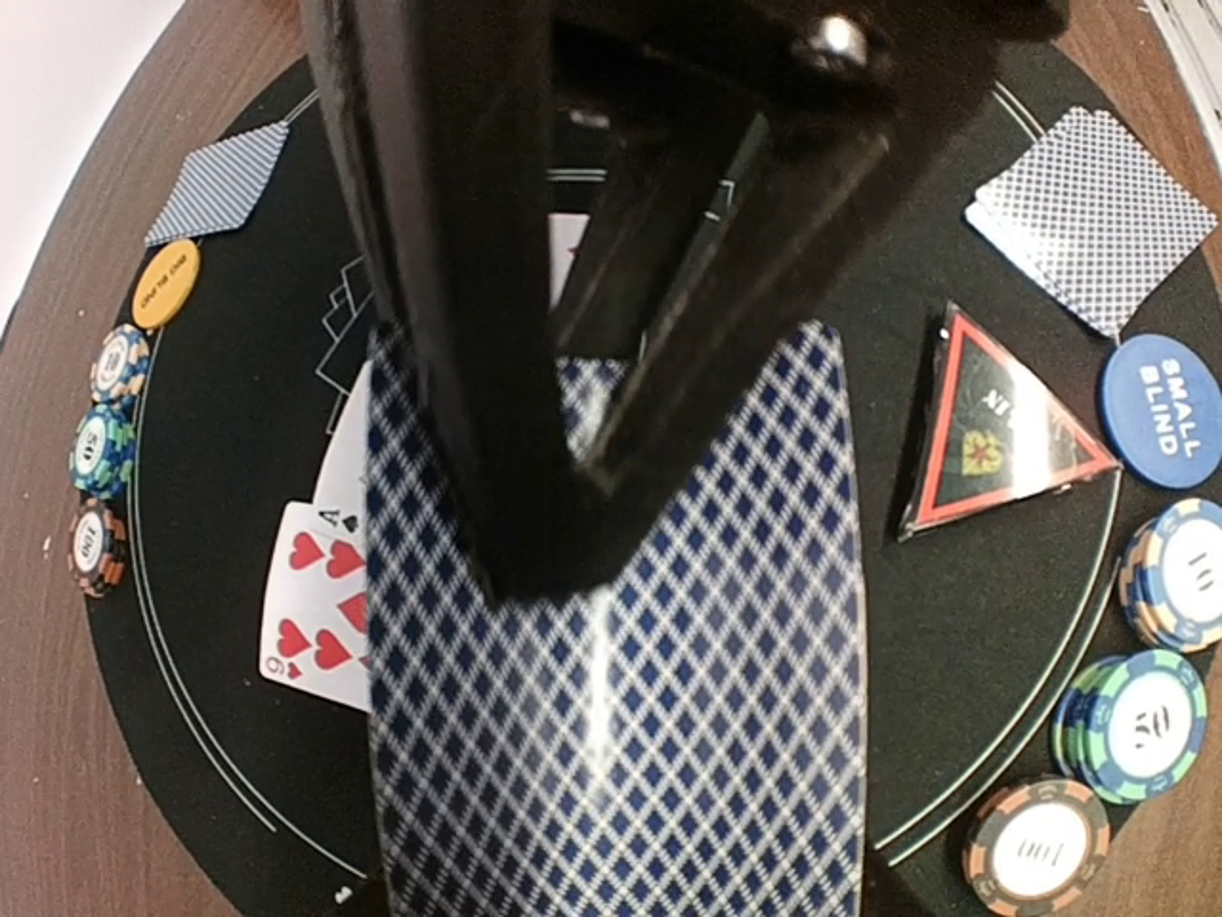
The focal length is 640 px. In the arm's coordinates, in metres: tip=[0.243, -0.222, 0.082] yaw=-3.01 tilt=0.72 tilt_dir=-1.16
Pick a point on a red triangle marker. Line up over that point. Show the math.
Red triangle marker: at (1003, 440)
Going straight down, the gripper lands at: (697, 748)
Offset right in the picture ≈ 0.085 m
Offset up in the picture ≈ 0.076 m
Picture right, in the arm's axes = (cos(yaw), sin(yaw)) = (cos(-3.01), sin(-3.01)) = (-0.991, -0.131)
Picture up, in the arm's axes = (-sin(yaw), cos(yaw)) = (0.131, -0.991)
Move = offset right × picture right + offset up × picture up = 0.085 × (-0.991, -0.131) + 0.076 × (0.131, -0.991) = (-0.074, -0.086) m
New position = tip + move = (0.243, -0.222) + (-0.074, -0.086) = (0.169, -0.308) m
Length of the move = √((-0.074)² + (-0.086)²) = 0.113 m
Lined up before the move (within 0.02 m)? 0.113 ≥ 0.02, so no
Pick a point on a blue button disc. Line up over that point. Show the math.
Blue button disc: at (1159, 400)
Going straight down, the gripper lands at: (697, 748)
Offset right in the picture ≈ 0.144 m
Offset up in the picture ≈ 0.088 m
Picture right, in the arm's axes = (cos(yaw), sin(yaw)) = (cos(-3.01), sin(-3.01)) = (-0.991, -0.131)
Picture up, in the arm's axes = (-sin(yaw), cos(yaw)) = (0.131, -0.991)
Move = offset right × picture right + offset up × picture up = 0.144 × (-0.991, -0.131) + 0.088 × (0.131, -0.991) = (-0.131, -0.106) m
New position = tip + move = (0.243, -0.222) + (-0.131, -0.106) = (0.112, -0.328) m
Length of the move = √((-0.131)² + (-0.106)²) = 0.169 m
Lined up before the move (within 0.02 m)? 0.169 ≥ 0.02, so no
